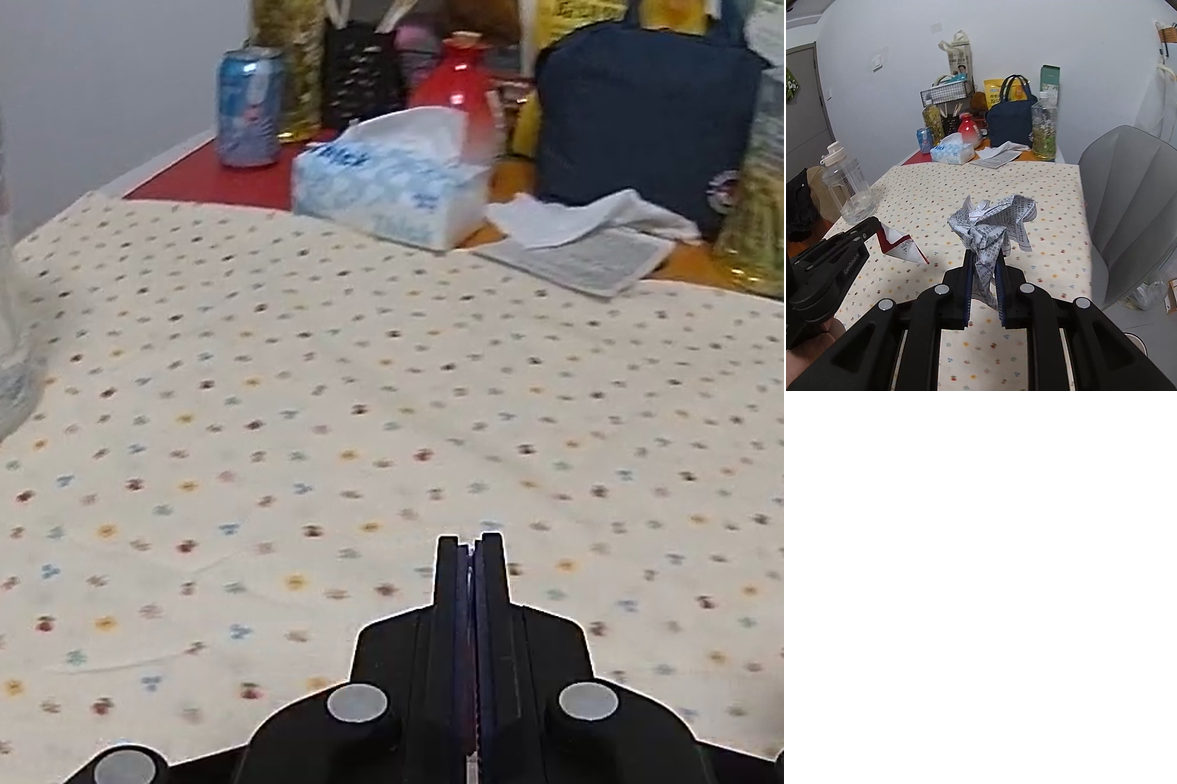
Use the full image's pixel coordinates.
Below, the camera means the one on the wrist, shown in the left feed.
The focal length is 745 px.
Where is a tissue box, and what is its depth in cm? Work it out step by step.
Location: (388, 187)
Endpoints: (291, 179), (488, 179)
Size in the image = 488 - 291 = 197 px
Real size ~ 15.8 cm
Depth = focal length * real size / size in the image = 745 * 15.8 / 197 = 59.8 cm
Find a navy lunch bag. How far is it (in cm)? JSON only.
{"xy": [642, 115], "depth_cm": 62.5}
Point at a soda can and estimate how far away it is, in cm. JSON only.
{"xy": [249, 104], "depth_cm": 65.4}
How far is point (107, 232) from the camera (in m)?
0.540
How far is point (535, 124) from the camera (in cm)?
76.4
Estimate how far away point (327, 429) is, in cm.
38.0
